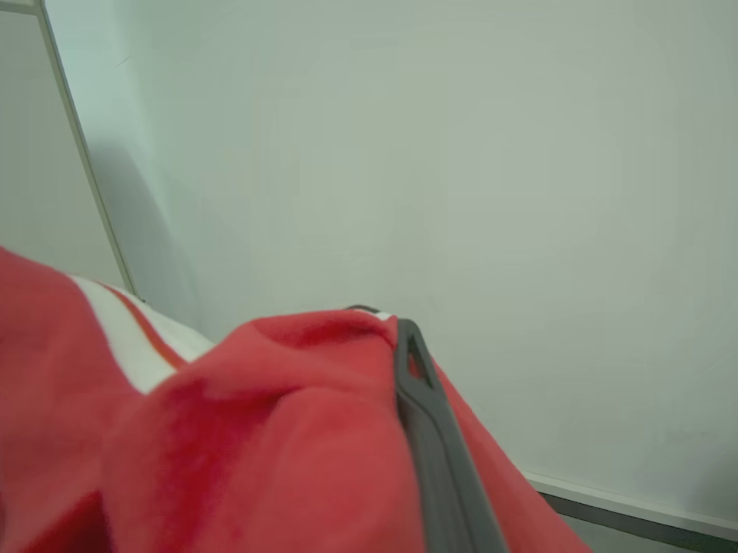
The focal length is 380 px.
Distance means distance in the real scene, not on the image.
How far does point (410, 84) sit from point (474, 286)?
29.2cm

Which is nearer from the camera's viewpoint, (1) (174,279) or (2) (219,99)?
(2) (219,99)

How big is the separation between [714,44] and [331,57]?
451mm

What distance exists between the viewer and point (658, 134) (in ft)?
1.270

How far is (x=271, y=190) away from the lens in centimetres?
70.6

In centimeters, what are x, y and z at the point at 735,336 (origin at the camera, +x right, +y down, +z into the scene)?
(43.4, 6.9, 40.0)

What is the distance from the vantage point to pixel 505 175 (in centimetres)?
48.5

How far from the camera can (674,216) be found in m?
0.400

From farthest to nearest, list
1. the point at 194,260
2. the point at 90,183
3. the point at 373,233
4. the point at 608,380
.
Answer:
the point at 194,260 > the point at 90,183 > the point at 373,233 > the point at 608,380

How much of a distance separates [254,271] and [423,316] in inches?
15.15

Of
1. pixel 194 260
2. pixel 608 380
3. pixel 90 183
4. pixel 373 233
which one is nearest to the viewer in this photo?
pixel 608 380

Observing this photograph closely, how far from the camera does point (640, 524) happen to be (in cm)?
52.8

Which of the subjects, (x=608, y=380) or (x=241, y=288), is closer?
(x=608, y=380)

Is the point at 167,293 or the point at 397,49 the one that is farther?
the point at 167,293

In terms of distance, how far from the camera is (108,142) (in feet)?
3.008

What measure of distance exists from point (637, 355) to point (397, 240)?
1.240 ft

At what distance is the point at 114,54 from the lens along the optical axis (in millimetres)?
798

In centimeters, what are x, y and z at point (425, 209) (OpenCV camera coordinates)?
(8.3, -9.9, 56.1)

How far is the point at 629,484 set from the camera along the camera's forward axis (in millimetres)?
528

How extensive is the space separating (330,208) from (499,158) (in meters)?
0.288

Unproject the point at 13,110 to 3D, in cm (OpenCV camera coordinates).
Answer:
(-56.7, -26.5, 63.0)

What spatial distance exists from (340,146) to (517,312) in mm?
368

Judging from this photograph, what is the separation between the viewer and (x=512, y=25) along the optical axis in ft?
1.409
